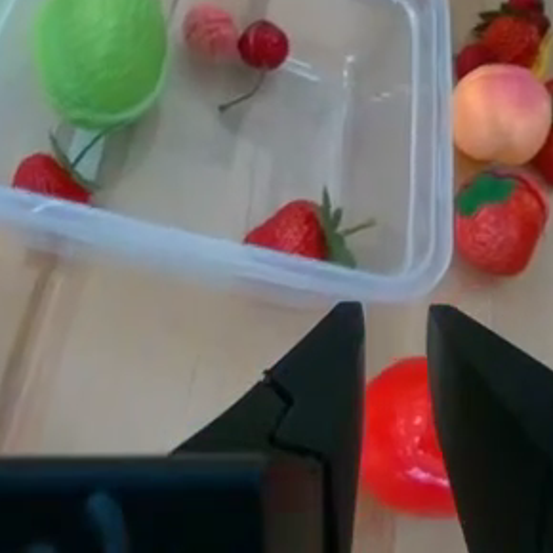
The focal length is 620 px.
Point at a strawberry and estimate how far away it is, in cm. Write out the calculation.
Position in the image: (502, 199)
Opposite edges: (498, 275), (504, 172)
Apparent size = √((504 - 498)² + (275 - 172)²) = 103 px
Real size ≈ 4.7 cm
Distance = focal length · real size / apparent size = 620 · 4.7 / 103 = 28.3 cm
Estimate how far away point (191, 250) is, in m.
0.180
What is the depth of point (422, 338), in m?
0.271
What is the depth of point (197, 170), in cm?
26.5
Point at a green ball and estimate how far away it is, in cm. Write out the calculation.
Position in the image: (100, 23)
Opposite edges: (35, 49), (166, 49)
Apparent size = 166 - 35 = 131 px
Real size ≈ 4.9 cm
Distance = focal length · real size / apparent size = 620 · 4.9 / 131 = 23.2 cm
